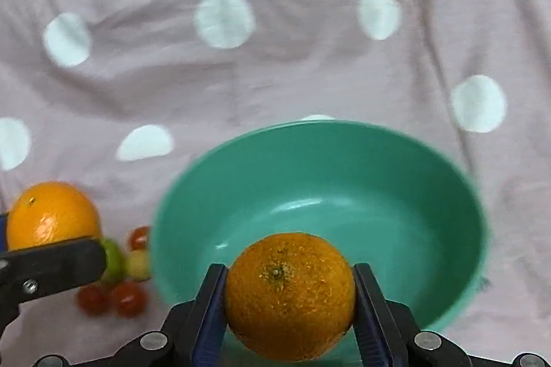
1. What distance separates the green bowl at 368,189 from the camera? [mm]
approx. 306 mm
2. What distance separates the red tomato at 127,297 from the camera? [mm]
approx. 239 mm
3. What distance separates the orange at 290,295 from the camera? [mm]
approx. 93 mm
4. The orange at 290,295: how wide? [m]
approx. 0.038 m
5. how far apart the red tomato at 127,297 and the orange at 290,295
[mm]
approx. 198 mm
